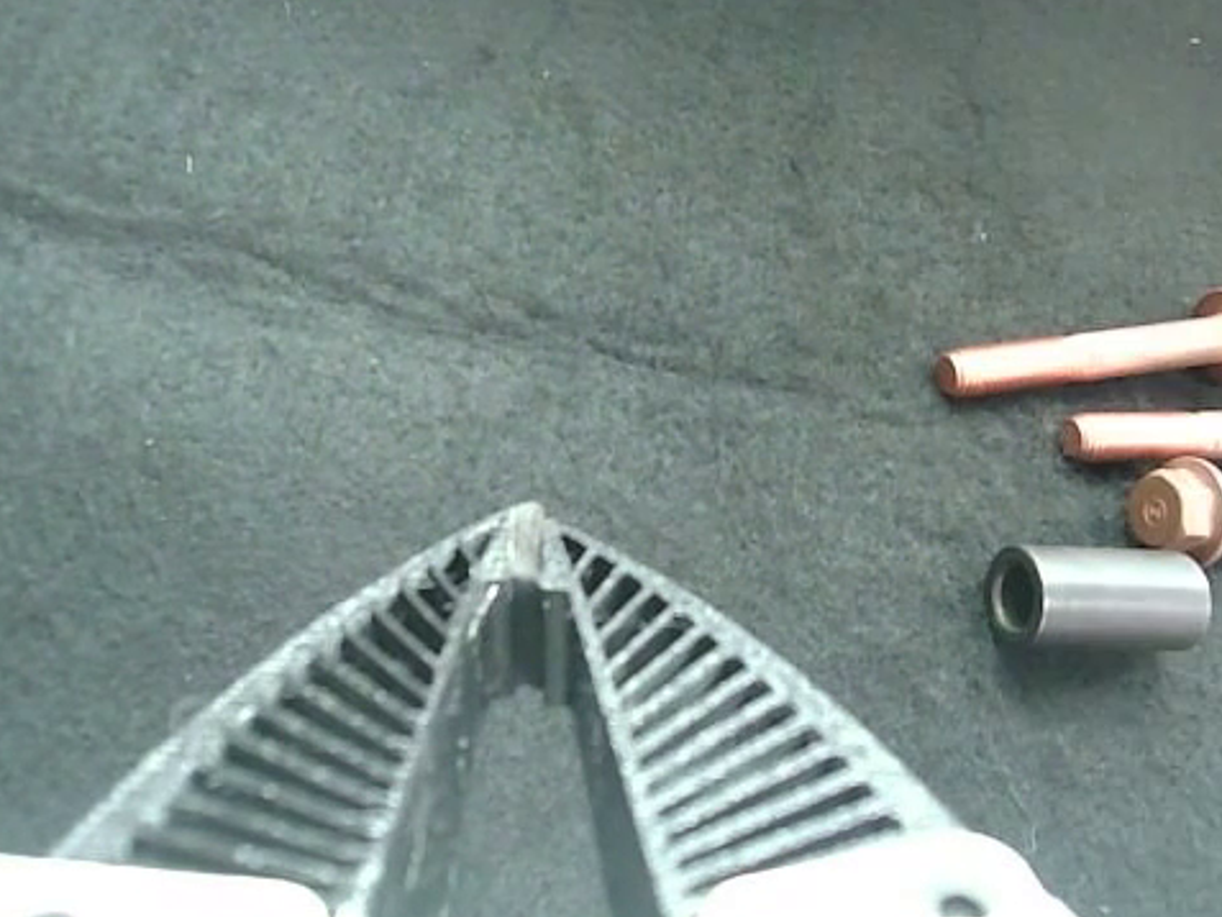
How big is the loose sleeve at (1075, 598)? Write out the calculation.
Actual size ≈ 3.6 cm
Endpoints: (987, 595), (1209, 603)
Size in pixels = √((1209 - 987)² + (603 - 595)²) = 222 px
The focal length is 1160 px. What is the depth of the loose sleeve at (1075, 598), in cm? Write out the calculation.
Depth = focal length × actual size / size in pixels = 1160 × 3.6 / 222 = 18.8 cm
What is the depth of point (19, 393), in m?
0.174
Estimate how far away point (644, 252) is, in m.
0.216
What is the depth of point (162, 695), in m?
0.161
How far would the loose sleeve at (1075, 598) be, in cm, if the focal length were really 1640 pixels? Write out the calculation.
Depth = focal length × actual size / size in pixels = 1640 × 3.6 / 222 = 26.6 cm
